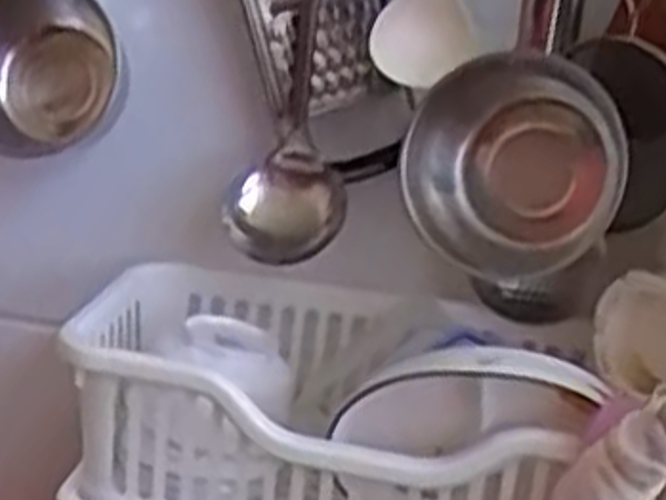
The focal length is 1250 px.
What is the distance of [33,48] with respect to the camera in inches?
42.17

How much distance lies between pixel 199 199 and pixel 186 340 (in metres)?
0.15

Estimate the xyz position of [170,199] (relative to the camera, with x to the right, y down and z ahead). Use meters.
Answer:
(-0.141, -0.044, 1.079)

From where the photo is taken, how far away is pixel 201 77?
1.03 m

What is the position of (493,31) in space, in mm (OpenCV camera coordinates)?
(129, -177, 1024)

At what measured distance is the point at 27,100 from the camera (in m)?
1.08

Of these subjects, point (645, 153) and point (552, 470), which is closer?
point (552, 470)

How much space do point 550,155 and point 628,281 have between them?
12.8 centimetres

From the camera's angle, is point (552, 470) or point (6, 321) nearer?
point (552, 470)

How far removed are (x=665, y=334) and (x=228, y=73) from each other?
0.41 m

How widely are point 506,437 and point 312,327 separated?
0.31 meters

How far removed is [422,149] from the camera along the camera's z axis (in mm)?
944

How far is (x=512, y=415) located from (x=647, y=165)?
0.26m

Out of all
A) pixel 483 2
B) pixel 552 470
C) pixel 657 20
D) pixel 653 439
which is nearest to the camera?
pixel 653 439

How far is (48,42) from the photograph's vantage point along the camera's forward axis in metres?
1.07

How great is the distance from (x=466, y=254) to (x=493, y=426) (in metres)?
0.15

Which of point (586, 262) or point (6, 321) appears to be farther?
point (6, 321)

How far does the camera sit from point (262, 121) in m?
1.03

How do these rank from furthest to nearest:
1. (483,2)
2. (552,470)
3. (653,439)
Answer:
1. (483,2)
2. (552,470)
3. (653,439)

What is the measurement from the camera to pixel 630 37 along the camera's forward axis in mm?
914

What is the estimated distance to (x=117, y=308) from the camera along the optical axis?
1.06m

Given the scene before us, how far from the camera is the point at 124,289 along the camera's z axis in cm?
106.4

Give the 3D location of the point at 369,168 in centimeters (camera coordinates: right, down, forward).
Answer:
(2.8, -6.3, 97.8)
